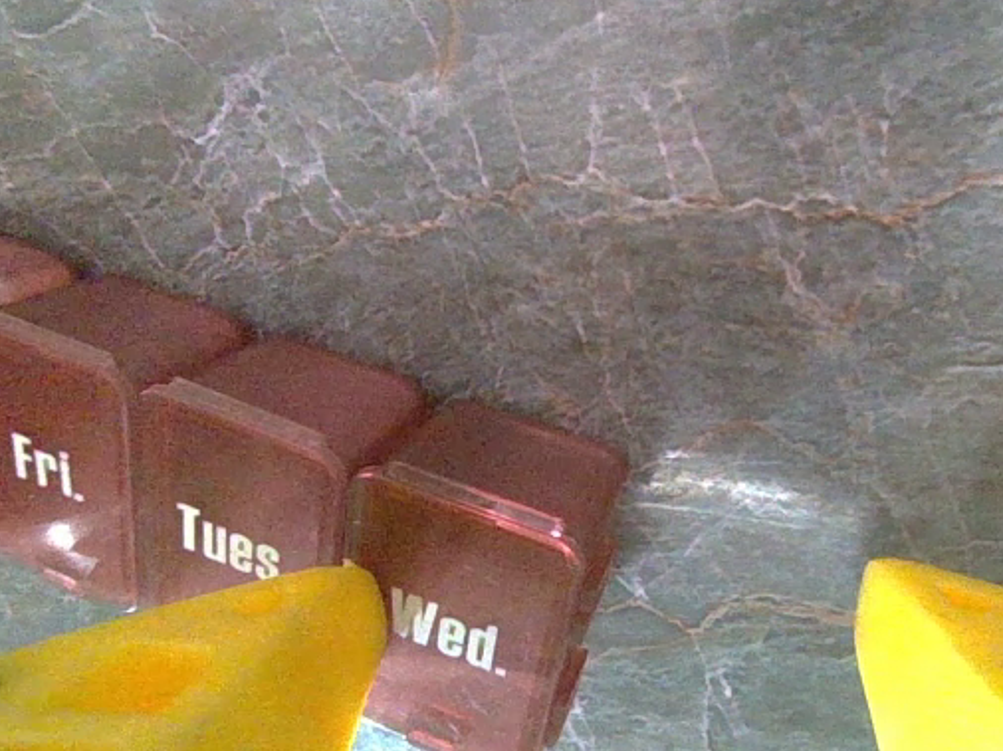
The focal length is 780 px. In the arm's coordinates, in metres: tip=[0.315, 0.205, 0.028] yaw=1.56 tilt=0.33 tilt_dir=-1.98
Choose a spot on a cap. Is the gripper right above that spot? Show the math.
Cap: at (480, 530)
Going straight down, the gripper lands at: (613, 595)
Offset right in the picture ≈ -0.011 m
Offset up in the picture ≈ 0.014 m
Picture right, in the arm's axes = (cos(yaw), sin(yaw)) = (cos(1.56), sin(1.56)) = (0.011, 1.000)
Picture up, in the arm's axes = (-sin(yaw), cos(yaw)) = (-1.000, 0.011)
Move = offset right × picture right + offset up × picture up = -0.011 × (0.011, 1.000) + 0.014 × (-1.000, 0.011) = (-0.014, -0.011) m
Goal = tip + move = (0.315, 0.205) + (-0.014, -0.011) = (0.301, 0.194) m
Distance to move = √((-0.014)² + (-0.011)²) = 0.018 m
Lined up (within 0.02 m)? 0.018 < 0.02, so yes
